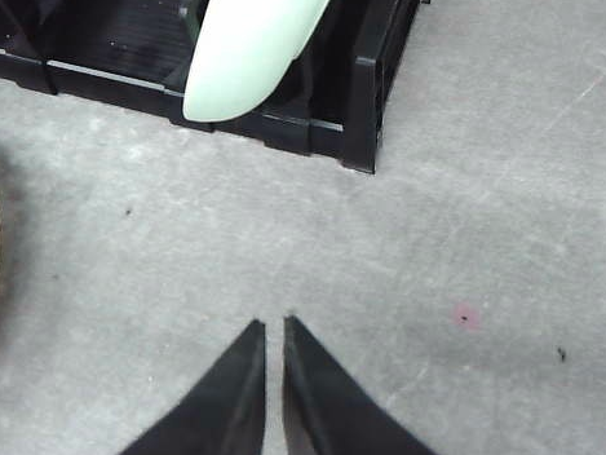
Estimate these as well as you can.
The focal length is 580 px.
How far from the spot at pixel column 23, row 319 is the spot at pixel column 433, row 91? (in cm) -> 21.8 cm.
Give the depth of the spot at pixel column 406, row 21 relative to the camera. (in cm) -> 26.5 cm.
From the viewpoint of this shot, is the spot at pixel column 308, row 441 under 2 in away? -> Nope.
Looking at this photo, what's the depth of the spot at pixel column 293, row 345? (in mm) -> 111 mm.
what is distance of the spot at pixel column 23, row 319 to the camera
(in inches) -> 10.1 in.
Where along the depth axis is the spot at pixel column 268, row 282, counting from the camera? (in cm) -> 25.4 cm.
